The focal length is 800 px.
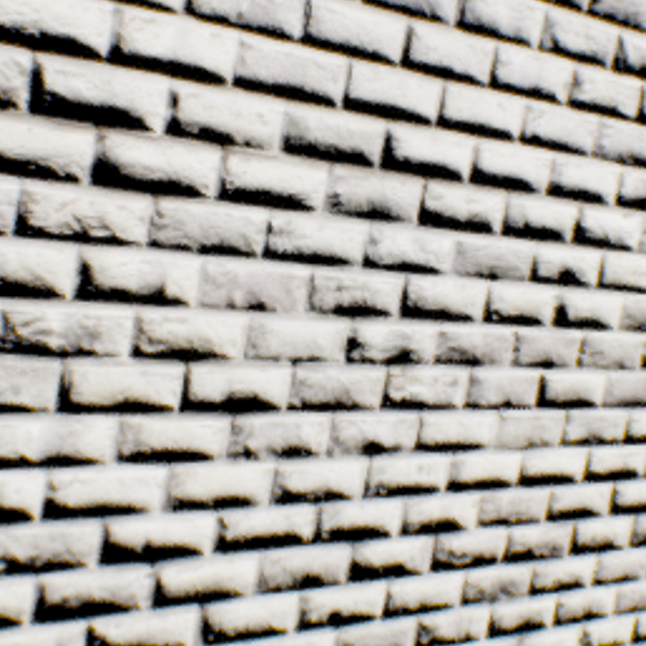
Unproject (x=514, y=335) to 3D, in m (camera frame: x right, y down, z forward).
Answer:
(0.51, 0.02, 2.16)

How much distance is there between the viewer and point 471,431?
2.19 m

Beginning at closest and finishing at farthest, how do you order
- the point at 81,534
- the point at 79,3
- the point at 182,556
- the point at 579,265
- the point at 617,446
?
1. the point at 79,3
2. the point at 81,534
3. the point at 182,556
4. the point at 579,265
5. the point at 617,446

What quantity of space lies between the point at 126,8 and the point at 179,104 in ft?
0.68

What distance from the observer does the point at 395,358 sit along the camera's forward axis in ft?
6.57

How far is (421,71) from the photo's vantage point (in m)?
1.80

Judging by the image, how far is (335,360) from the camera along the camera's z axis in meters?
1.93

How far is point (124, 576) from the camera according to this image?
1840mm

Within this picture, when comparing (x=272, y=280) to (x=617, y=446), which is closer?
(x=272, y=280)

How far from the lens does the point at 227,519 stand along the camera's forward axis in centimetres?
192

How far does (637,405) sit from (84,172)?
5.83 feet

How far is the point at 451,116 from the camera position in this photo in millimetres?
1869

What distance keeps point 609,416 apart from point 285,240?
1.22 metres

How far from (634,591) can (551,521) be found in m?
0.52

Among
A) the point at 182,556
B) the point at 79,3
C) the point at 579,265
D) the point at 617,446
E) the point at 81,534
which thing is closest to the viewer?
the point at 79,3

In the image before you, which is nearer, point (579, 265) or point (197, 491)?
point (197, 491)

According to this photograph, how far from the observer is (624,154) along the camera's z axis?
2157mm

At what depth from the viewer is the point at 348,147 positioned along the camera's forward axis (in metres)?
1.77

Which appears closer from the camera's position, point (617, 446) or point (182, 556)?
point (182, 556)

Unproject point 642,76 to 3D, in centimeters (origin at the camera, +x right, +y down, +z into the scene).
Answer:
(86, -67, 211)

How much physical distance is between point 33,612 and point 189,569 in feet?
1.11

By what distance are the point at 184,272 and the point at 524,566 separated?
140cm

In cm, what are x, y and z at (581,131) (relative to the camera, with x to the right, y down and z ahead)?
(68, -51, 207)
